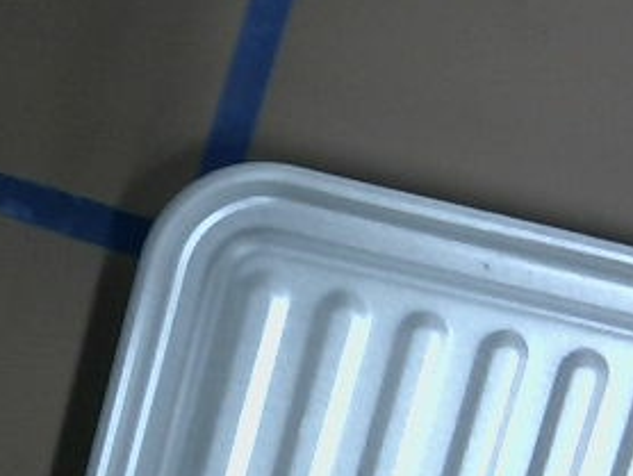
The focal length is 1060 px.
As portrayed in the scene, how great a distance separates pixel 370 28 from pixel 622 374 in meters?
0.096

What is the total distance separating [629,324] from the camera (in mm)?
243

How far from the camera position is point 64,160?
0.233 metres

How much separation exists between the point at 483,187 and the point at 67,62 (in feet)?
0.318

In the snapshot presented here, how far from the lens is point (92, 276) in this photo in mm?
235

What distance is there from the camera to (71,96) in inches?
9.16

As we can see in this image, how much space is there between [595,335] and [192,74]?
0.352 ft

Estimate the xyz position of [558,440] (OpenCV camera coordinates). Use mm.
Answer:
(55, 46, 243)

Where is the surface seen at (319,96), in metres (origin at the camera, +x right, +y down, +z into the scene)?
(0.001, -0.031, 0.238)

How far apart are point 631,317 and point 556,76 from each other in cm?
5.6

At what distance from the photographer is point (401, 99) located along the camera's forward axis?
239mm

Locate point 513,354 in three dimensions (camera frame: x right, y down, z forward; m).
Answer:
(0.044, 0.026, 0.241)

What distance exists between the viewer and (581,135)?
244 mm

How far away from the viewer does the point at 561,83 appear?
0.797 feet

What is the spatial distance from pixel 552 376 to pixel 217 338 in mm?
76

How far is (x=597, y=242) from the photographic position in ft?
0.791

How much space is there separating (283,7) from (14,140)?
2.61 inches

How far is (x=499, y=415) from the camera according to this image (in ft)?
0.792
